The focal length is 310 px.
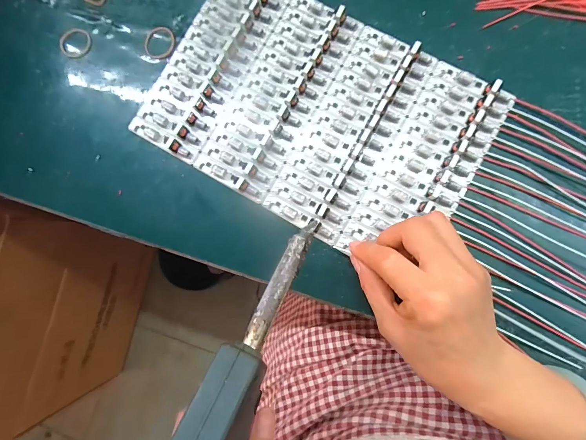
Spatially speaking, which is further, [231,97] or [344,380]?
[344,380]

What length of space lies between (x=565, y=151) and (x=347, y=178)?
184mm

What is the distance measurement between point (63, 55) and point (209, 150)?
0.611 ft

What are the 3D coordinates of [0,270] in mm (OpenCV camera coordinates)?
(-481, 82, 513)

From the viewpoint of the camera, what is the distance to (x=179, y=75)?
11.65 inches

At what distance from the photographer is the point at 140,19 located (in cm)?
30.9

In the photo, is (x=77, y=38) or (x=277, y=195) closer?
(x=277, y=195)

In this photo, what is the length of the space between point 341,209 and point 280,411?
0.829 feet

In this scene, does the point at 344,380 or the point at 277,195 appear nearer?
the point at 277,195

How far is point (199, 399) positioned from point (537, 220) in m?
0.292

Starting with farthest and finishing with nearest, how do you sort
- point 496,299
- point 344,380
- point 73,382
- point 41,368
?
point 73,382 > point 41,368 > point 344,380 > point 496,299

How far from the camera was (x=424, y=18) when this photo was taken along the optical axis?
0.287m

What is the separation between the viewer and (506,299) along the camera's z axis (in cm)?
25.8

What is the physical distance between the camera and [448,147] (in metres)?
0.273

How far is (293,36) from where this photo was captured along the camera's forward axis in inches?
11.47

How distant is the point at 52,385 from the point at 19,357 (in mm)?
193

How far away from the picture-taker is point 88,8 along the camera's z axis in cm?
31.6

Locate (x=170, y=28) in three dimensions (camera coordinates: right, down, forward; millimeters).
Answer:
(-119, -185, 302)

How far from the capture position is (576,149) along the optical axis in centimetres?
26.4

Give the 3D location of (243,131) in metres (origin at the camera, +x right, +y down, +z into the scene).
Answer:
(-0.045, -0.081, 0.287)

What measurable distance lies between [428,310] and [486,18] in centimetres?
27.2

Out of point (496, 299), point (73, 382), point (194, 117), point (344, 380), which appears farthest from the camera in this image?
point (73, 382)

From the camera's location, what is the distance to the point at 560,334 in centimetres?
25.1
